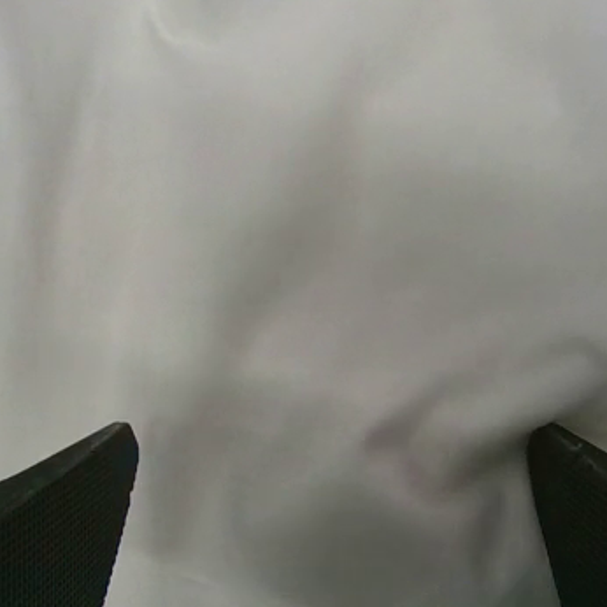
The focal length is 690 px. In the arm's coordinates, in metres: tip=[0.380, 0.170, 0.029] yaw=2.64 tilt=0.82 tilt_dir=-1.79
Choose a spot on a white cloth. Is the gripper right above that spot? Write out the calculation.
White cloth: at (339, 206)
Going straight down, the gripper lands at: (341, 431)
Offset right in the image ≈ -0.001 m
Offset up in the image ≈ 0.051 m
Image right, in the arm's axes = (cos(yaw), sin(yaw)) = (cos(2.64), sin(2.64)) = (-0.877, 0.481)
Image up, in the arm's axes = (-sin(yaw), cos(yaw)) = (-0.481, -0.877)
Move = offset right · image right + offset up · image up = -0.001 · (-0.877, 0.481) + 0.051 · (-0.481, -0.877) = (-0.024, -0.045) m
Goal = tip + move = (0.380, 0.170) + (-0.024, -0.045) = (0.356, 0.125) m
Distance to move = √((-0.024)² + (-0.045)²) = 0.051 m
Lined up (within 0.02 m)? 0.051 ≥ 0.02, so no
